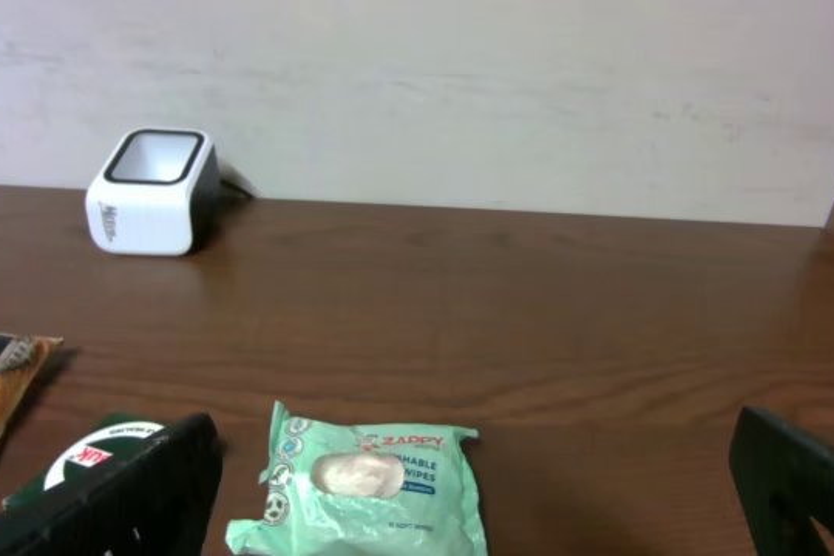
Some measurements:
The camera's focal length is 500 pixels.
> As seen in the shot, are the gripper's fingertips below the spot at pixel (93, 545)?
No
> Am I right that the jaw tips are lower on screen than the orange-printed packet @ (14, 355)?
Yes
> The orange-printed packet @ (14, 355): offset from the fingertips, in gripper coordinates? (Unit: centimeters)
left: 26.7; down: 9.3; forward: 17.2
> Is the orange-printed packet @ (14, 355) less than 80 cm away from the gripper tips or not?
Yes
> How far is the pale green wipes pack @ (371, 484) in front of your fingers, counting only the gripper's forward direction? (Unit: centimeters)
10.1
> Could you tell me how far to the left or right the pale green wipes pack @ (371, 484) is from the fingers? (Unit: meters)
left: 0.046
